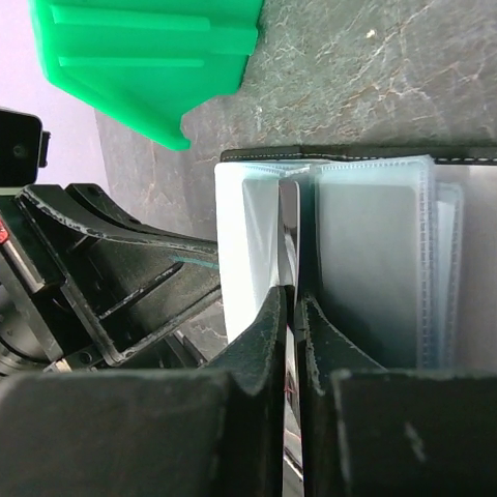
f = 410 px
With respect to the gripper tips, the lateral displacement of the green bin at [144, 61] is 2.0 inches left.
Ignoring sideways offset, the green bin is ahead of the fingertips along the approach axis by 2.3 inches.
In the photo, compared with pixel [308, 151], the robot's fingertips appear lower.
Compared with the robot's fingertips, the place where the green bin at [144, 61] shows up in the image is higher.
